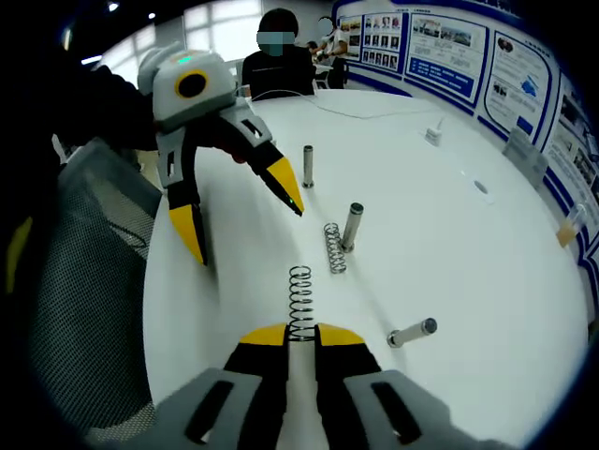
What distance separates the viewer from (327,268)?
7.36 inches

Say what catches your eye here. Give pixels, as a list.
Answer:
- wall posters (440, 41)

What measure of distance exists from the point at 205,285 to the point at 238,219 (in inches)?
3.41

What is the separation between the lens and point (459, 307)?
0.151 metres

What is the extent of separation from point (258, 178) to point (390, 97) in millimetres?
809

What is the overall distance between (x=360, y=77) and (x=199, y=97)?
387.5 centimetres

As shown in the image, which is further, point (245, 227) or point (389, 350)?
point (245, 227)

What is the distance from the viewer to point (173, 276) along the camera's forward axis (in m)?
0.178

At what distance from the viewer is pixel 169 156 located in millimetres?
134

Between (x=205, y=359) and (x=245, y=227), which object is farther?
(x=245, y=227)

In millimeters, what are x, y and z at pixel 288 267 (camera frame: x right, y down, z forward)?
(-14, 34, 187)

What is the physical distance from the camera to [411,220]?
0.734ft

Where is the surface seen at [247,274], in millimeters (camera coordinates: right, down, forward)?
(-54, 41, 183)

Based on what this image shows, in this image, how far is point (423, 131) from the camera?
1.391ft

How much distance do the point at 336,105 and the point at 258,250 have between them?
0.525m

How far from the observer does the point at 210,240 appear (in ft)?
0.679

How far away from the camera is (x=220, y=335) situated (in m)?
0.145

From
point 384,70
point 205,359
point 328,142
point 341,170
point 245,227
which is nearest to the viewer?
point 205,359
